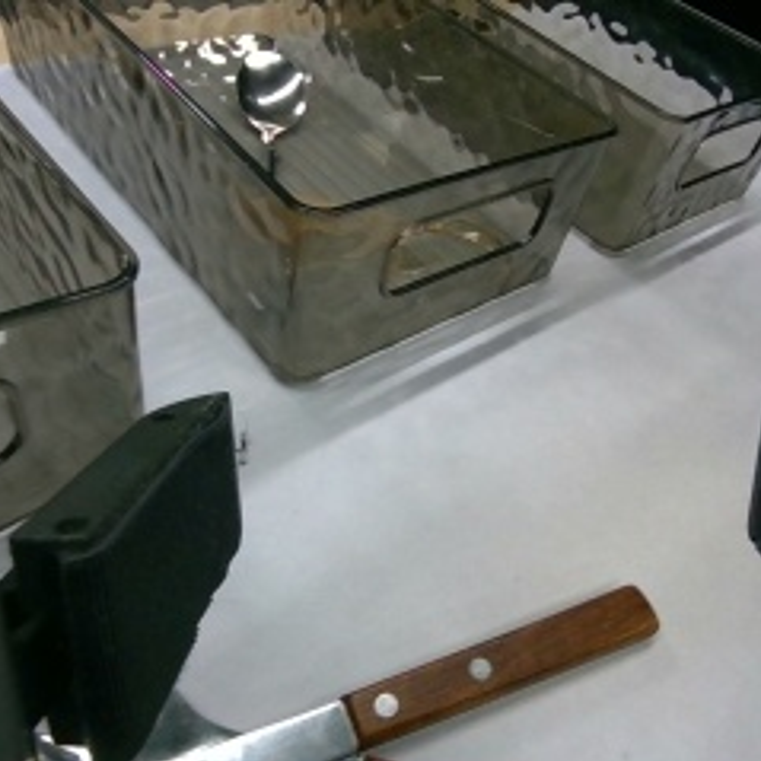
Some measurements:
Query: Can the hand, opened 2 in, get around the metal spoon located at (272, 78)?
Options: Yes | No
Result: Yes
